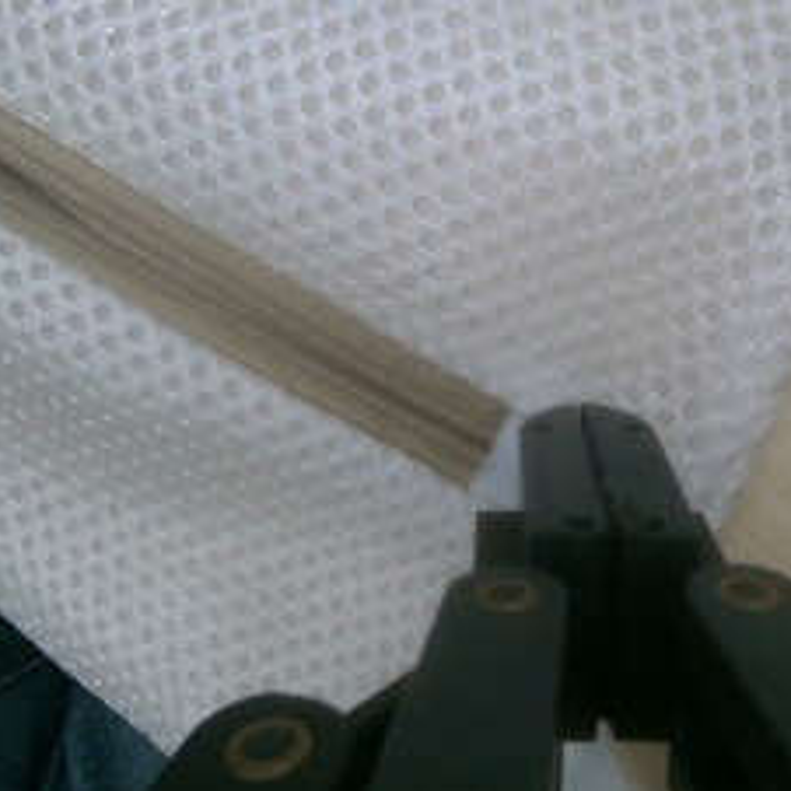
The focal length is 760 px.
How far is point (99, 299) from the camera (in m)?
0.10
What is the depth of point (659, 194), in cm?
9.4
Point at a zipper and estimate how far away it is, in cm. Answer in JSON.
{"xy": [173, 278], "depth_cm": 10.1}
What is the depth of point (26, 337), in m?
0.10
